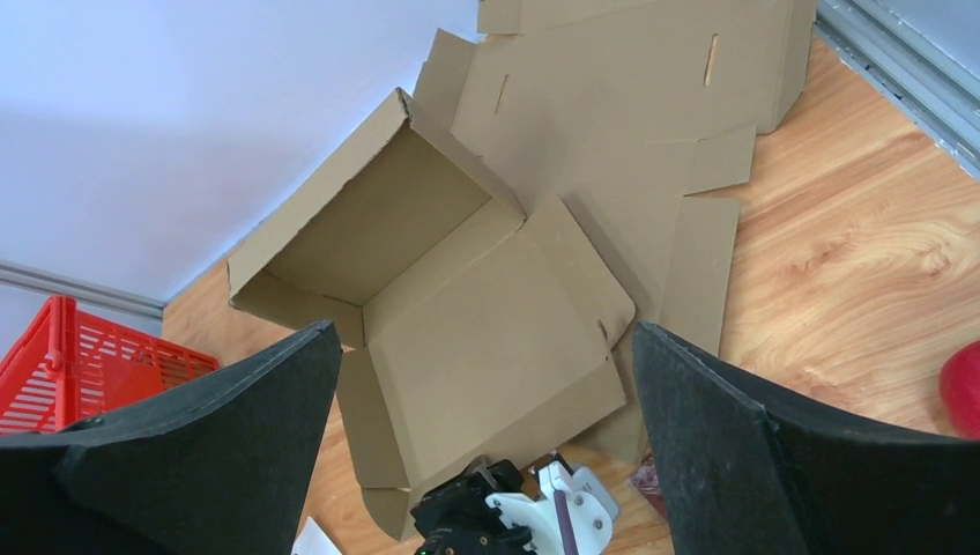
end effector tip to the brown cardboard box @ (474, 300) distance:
405 millimeters
